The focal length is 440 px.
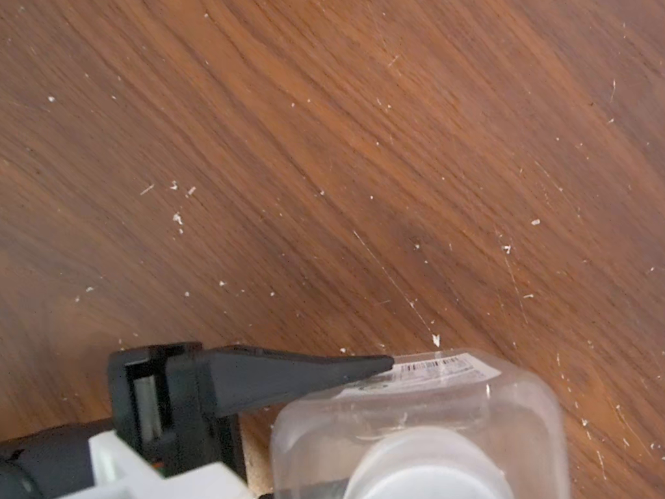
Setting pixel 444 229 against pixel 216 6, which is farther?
pixel 216 6

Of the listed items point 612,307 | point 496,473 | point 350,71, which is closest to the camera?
point 496,473

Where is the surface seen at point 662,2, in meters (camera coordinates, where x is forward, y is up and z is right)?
(0.268, 0.155, 0.221)

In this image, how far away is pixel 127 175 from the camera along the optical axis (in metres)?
0.288

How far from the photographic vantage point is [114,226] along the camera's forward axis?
284mm

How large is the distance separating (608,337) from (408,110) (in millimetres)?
179

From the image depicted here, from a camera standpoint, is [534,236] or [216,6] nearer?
[534,236]

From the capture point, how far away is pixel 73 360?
274mm

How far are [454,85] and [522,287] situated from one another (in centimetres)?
12.6

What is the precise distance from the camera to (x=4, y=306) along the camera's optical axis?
11.19 inches

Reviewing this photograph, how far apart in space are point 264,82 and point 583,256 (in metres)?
0.220

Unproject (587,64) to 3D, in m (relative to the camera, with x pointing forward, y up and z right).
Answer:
(0.267, 0.112, 0.166)

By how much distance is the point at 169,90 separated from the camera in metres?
0.294

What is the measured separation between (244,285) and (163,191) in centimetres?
7.1

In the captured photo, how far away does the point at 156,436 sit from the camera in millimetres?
161

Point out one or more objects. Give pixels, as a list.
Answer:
- squarish bottle (511, 406)

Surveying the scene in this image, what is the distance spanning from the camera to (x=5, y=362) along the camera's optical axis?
0.279 metres

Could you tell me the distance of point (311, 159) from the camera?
0.907 ft
